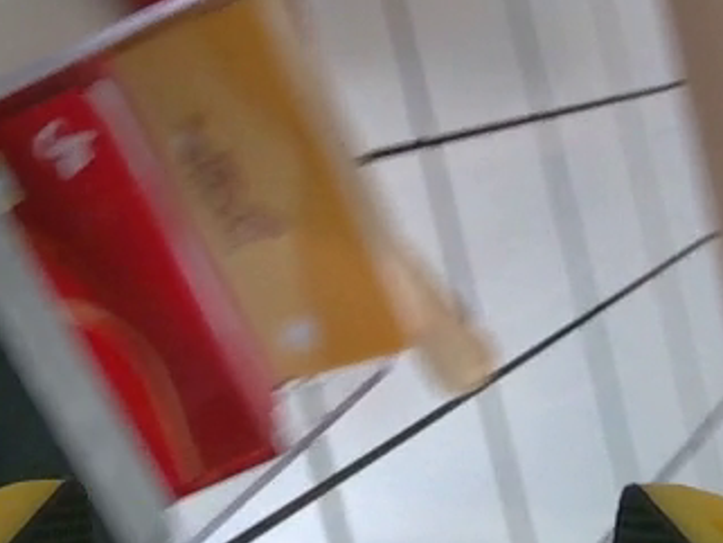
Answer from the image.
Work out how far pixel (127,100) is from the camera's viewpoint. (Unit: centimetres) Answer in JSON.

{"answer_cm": 17.4}

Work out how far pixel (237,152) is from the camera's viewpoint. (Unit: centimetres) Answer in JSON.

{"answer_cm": 19.4}

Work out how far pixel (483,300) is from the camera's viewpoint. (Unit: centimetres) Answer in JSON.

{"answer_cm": 37.5}

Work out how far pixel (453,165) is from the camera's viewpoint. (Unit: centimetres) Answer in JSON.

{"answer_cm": 37.0}

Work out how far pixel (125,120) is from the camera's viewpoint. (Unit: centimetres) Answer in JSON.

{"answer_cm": 17.3}

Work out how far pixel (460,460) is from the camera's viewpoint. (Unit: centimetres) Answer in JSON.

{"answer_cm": 35.1}

